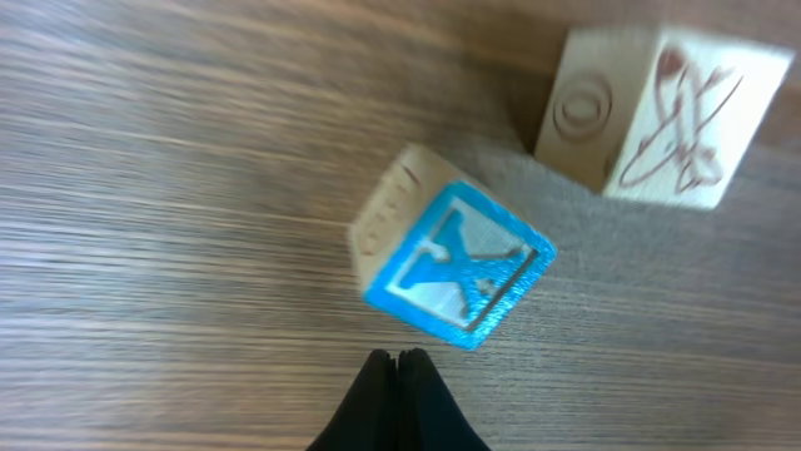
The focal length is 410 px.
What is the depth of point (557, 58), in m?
0.096
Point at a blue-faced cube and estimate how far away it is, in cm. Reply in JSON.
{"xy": [452, 258], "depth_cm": 7.6}
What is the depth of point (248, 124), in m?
0.089
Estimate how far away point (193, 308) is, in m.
0.105
